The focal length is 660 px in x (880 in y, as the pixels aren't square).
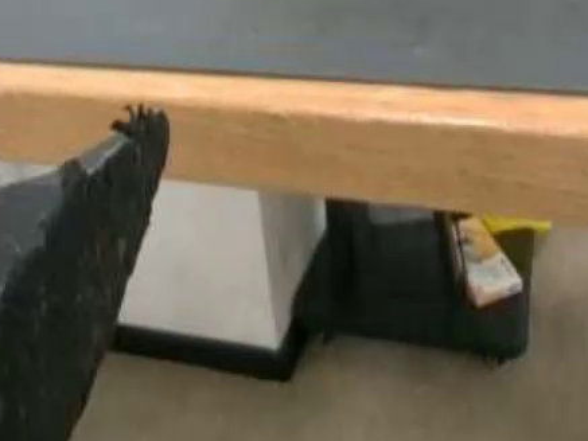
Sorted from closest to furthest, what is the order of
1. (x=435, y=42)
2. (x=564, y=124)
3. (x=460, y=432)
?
(x=564, y=124)
(x=435, y=42)
(x=460, y=432)

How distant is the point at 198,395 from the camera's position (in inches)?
49.50

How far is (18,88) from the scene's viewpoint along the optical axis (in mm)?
289

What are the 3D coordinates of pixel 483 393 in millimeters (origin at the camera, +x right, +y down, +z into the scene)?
(334, 228, 1141)

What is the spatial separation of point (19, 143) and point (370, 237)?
3.630 ft

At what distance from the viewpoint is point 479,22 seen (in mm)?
262

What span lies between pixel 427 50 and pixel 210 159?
92 mm

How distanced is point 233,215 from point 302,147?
0.892 m

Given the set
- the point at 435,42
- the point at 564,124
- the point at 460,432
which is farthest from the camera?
the point at 460,432

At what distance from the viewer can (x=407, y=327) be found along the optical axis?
1195mm

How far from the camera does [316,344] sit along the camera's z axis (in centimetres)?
129.0

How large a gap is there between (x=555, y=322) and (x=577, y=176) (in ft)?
3.619

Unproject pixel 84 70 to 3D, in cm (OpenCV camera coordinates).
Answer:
(-8.7, -4.8, 28.7)

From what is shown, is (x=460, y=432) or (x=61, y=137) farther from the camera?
(x=460, y=432)

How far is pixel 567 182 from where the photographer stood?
21.7 cm

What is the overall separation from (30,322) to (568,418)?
1.124 meters

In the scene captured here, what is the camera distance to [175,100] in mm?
261

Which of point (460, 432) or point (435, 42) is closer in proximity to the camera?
point (435, 42)

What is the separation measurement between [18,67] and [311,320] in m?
0.992

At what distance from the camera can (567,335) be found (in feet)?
3.922

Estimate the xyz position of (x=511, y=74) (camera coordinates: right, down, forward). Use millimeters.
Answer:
(80, -40, 231)

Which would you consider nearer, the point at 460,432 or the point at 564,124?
the point at 564,124

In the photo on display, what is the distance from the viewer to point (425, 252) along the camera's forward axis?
51.82 inches
